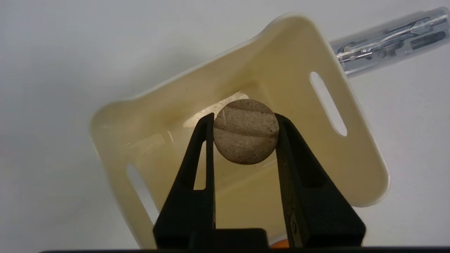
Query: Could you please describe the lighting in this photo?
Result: Rather dim and soft.
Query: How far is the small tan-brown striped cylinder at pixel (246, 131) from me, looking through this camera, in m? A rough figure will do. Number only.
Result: 0.11
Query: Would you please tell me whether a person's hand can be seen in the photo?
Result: No, none is visible.
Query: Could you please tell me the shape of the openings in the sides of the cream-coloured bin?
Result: They are long, narrow slots with rounded ends.
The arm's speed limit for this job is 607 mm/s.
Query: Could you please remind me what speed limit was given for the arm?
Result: 607 mm/s.
